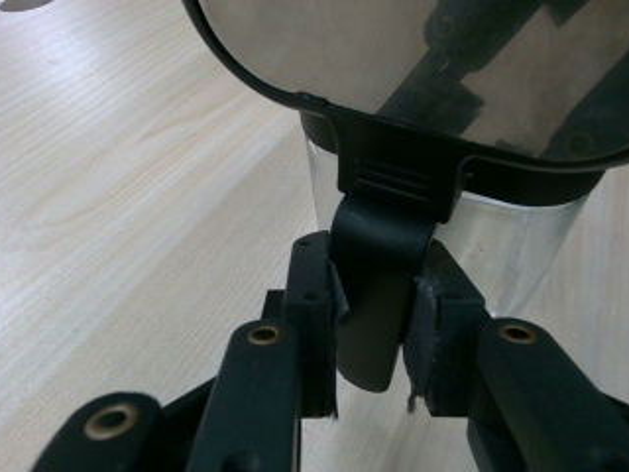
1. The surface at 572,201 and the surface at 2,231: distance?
220mm
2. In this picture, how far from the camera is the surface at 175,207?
195mm
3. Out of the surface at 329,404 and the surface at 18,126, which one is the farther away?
the surface at 18,126
